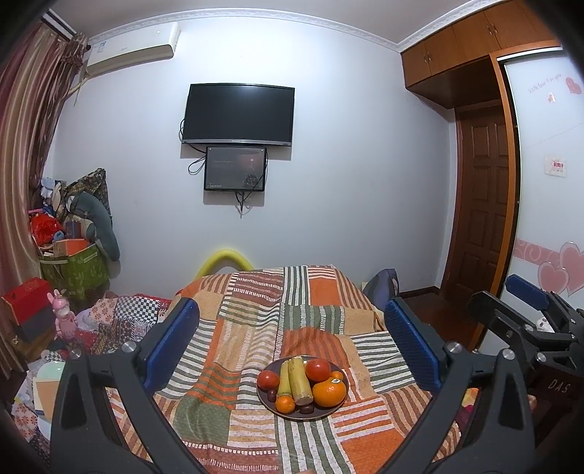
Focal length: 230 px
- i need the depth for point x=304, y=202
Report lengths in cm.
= 156
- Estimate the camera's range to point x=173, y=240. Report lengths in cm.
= 141
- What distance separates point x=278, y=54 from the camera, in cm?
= 127
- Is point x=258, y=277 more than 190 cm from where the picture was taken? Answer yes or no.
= no
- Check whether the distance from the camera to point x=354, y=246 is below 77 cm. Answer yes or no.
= no
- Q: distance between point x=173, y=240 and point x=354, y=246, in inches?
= 53
